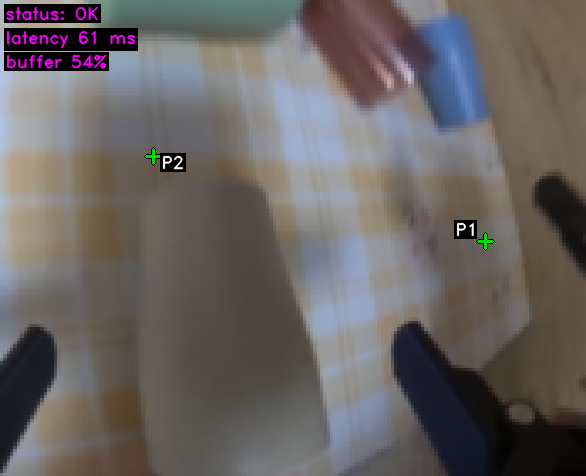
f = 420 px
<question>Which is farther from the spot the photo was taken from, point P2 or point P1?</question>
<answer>point P1</answer>
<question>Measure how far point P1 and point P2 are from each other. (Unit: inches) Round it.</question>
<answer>14in</answer>
